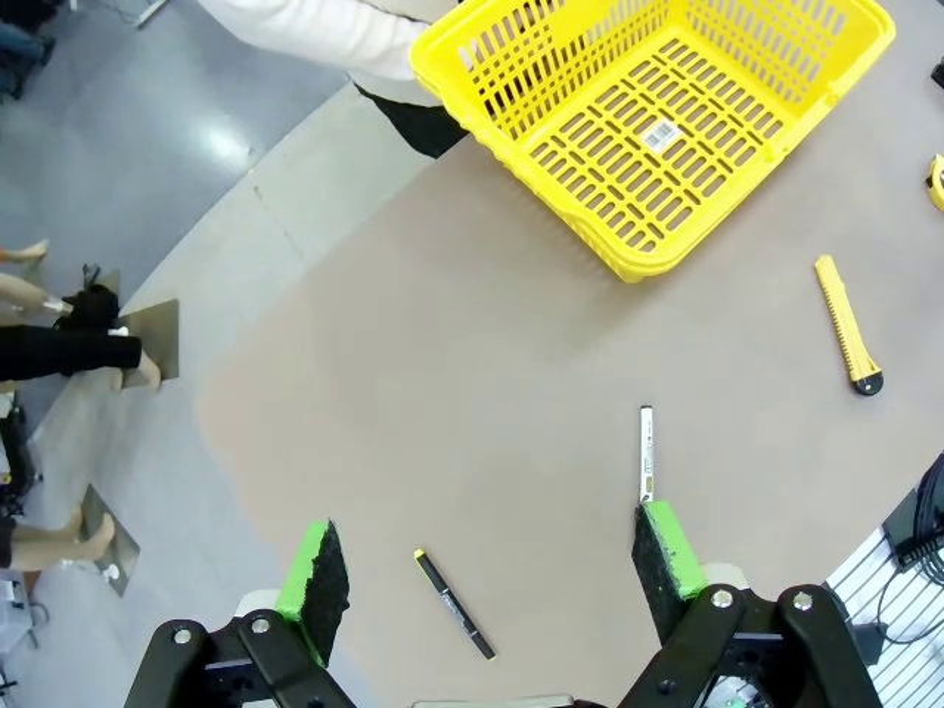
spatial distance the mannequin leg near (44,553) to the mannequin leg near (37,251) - 1.48 meters.
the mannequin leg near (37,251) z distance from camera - 1.93 meters.
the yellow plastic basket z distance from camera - 0.50 meters.
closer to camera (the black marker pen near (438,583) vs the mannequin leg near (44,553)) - The black marker pen.
